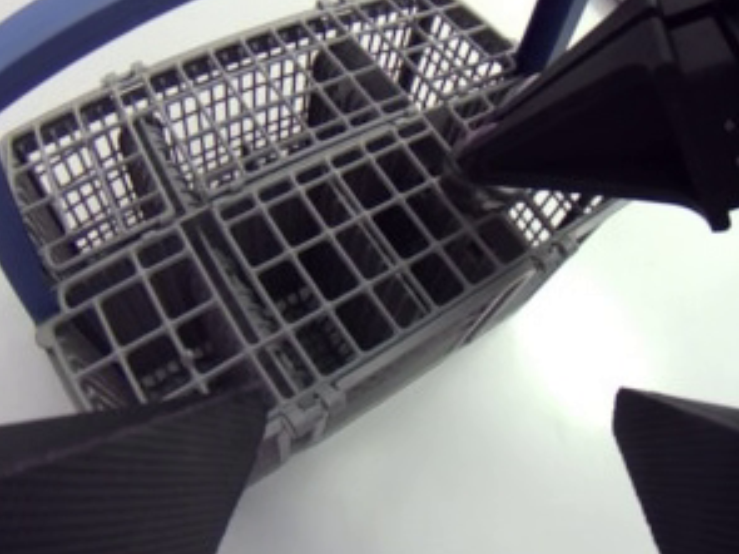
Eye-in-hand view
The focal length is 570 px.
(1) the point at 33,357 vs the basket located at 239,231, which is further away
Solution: The point at 33,357 is the more distant one.
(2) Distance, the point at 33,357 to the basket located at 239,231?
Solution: It comes to 17.4 cm.
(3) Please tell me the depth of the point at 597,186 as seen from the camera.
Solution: It's about 14.8 cm away.
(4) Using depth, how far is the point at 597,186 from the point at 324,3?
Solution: About 15.5 cm, straight-line.
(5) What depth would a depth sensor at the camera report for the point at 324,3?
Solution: 23.4 cm.
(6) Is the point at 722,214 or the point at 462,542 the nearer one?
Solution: The nearer one is the point at 722,214.
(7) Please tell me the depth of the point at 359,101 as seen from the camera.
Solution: Roughly 21.8 cm from the viewpoint.
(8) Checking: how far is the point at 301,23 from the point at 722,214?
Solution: ~18.4 cm
